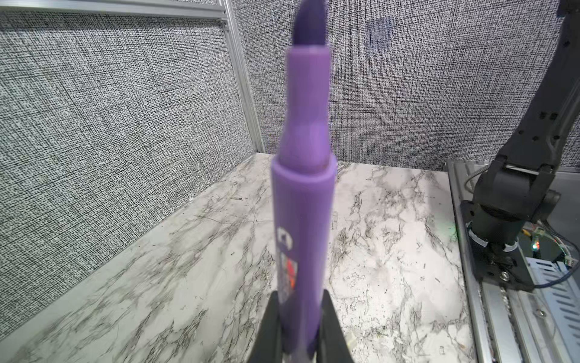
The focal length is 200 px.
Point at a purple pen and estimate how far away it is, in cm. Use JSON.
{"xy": [299, 286], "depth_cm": 5.7}
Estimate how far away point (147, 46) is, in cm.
53.9
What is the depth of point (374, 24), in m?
0.55
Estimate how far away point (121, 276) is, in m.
0.42
